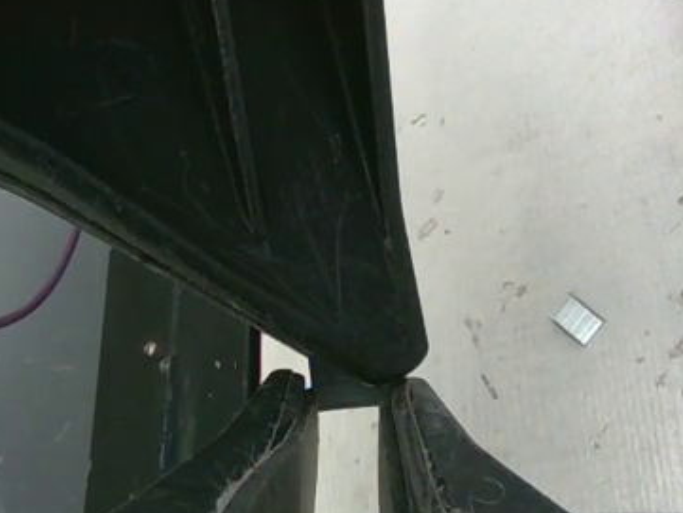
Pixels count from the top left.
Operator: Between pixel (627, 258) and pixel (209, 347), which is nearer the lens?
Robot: pixel (627, 258)
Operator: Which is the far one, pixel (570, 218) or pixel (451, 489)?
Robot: pixel (570, 218)
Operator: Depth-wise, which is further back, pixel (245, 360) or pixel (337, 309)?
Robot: pixel (245, 360)
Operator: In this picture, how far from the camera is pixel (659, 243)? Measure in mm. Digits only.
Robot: 304
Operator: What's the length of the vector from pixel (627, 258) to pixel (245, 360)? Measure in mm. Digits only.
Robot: 209
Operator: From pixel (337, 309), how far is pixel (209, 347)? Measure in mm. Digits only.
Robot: 335
